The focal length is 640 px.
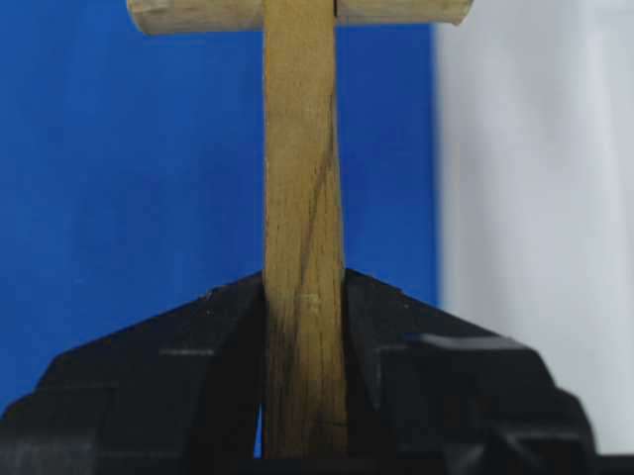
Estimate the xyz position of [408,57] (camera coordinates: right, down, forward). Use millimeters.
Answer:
(50, -98, 334)

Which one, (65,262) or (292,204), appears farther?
(65,262)

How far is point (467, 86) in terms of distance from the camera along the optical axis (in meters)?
0.326

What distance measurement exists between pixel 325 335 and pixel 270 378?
0.56 inches

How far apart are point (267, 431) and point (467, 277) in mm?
178

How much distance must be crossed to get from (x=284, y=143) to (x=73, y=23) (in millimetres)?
241

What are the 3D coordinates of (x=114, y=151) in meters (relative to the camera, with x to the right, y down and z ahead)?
(-0.095, -0.046, 0.310)

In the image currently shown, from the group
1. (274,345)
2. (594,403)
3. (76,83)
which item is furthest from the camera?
(76,83)

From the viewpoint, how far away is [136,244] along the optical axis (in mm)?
291

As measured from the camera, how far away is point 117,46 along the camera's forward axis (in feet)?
1.069

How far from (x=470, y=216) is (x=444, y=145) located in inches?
1.52

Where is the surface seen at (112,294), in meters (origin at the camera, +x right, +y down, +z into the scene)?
(-0.087, 0.021, 0.281)

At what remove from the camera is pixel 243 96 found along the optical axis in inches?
12.31

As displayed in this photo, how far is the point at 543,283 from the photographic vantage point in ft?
0.939

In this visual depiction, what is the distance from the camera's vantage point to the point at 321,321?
134mm

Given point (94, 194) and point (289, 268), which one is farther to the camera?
point (94, 194)

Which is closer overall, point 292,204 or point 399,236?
point 292,204

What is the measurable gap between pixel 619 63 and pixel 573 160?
60mm

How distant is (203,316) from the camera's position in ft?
0.347

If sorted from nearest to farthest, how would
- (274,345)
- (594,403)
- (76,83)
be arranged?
(274,345), (594,403), (76,83)

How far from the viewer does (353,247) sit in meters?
0.295

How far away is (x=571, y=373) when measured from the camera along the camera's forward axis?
0.890 ft

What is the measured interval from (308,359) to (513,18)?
0.912 feet
